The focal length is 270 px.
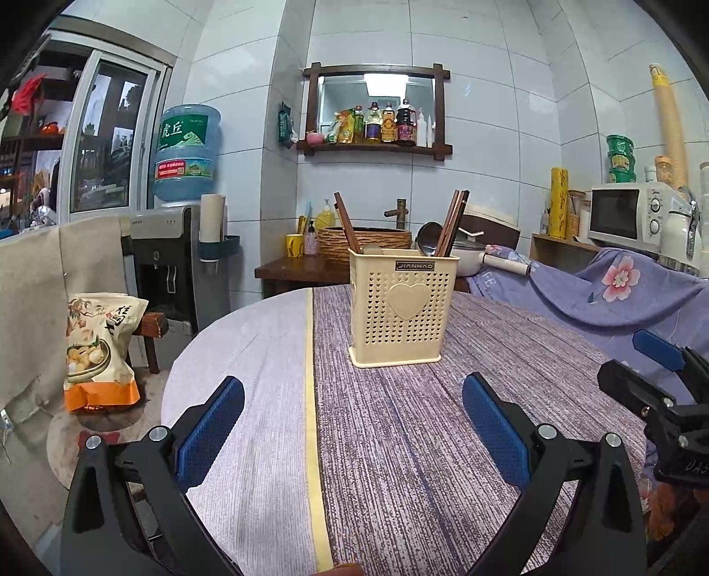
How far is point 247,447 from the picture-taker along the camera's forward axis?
0.21 m

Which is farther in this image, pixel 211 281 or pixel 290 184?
pixel 290 184

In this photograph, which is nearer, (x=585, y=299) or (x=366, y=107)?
(x=585, y=299)

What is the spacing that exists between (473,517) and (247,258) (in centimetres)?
110.7

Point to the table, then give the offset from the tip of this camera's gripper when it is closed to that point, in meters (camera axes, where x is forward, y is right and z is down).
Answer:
[399, 465], offset (0.074, 0.040, 0.113)

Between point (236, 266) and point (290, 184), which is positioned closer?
point (236, 266)

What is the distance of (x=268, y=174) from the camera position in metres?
1.00

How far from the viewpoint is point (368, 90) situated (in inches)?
44.61

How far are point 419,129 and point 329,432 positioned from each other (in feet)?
4.29

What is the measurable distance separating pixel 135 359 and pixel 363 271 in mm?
1129

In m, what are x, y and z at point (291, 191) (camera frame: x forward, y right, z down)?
(1.266, -0.316, -0.533)

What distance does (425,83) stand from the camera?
1.08 m

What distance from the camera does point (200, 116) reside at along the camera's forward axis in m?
0.72

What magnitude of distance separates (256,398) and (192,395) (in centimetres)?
8.4

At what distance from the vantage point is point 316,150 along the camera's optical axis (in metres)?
1.24

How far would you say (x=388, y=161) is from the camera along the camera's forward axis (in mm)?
1235

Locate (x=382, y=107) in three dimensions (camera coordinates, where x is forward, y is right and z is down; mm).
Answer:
(1128, 144, -969)

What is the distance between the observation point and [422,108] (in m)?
1.13
